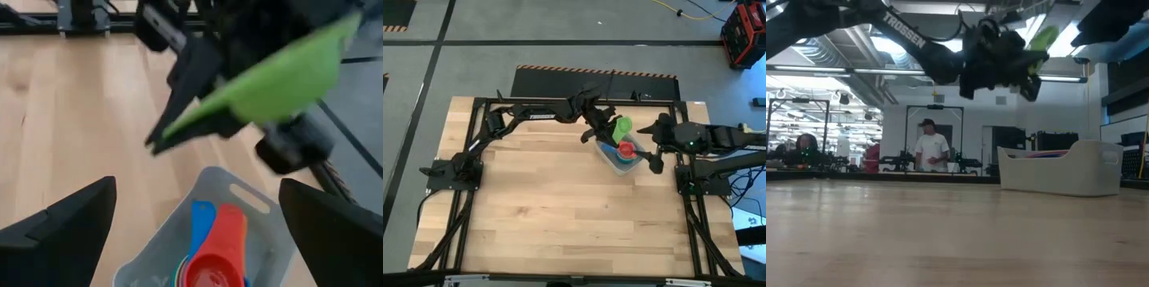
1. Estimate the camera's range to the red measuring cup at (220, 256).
~28.2 centimetres
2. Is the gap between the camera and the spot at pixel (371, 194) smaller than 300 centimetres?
yes
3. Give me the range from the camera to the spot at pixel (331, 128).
~191.8 centimetres
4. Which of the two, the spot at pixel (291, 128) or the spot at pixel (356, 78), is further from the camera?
the spot at pixel (356, 78)
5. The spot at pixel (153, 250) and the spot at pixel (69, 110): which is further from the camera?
the spot at pixel (69, 110)
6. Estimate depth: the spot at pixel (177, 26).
~20.8 centimetres
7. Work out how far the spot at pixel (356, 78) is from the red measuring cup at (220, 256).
~264.4 centimetres
